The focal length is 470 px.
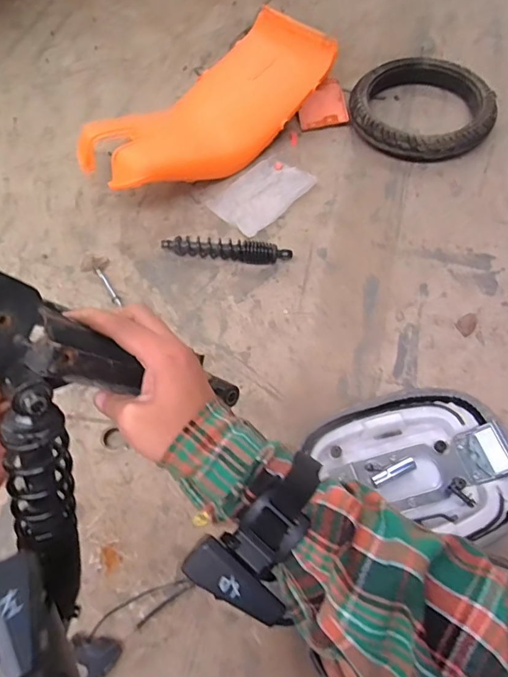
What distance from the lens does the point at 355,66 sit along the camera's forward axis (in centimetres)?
147.3

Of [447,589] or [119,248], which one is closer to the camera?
[447,589]

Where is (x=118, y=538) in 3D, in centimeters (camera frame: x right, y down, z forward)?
(-23.0, 34.0, 79.7)

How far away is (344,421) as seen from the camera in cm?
84.3

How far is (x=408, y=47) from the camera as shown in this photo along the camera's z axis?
1530mm

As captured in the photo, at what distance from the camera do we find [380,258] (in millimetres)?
1075

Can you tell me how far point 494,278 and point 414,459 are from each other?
0.480 m

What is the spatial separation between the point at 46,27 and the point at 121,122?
866 mm

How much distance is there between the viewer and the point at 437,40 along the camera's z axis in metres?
1.470

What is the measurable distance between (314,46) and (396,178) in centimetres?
39.7

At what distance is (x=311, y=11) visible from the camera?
1.601 meters

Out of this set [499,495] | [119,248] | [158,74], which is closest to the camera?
[499,495]

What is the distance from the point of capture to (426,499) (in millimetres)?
790

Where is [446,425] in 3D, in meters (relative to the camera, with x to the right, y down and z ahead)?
(0.347, 0.156, 0.853)

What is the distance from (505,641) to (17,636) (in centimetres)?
27.9

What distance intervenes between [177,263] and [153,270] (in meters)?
0.055

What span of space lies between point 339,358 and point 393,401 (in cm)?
14.6

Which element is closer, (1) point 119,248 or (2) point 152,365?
(2) point 152,365

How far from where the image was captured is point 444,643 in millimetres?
258

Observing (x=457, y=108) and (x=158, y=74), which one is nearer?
(x=457, y=108)

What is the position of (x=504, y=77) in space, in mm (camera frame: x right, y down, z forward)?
(777, -811, 1493)

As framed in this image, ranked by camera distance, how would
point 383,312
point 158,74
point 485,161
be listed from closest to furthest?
point 383,312, point 485,161, point 158,74

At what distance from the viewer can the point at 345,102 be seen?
51.59 inches
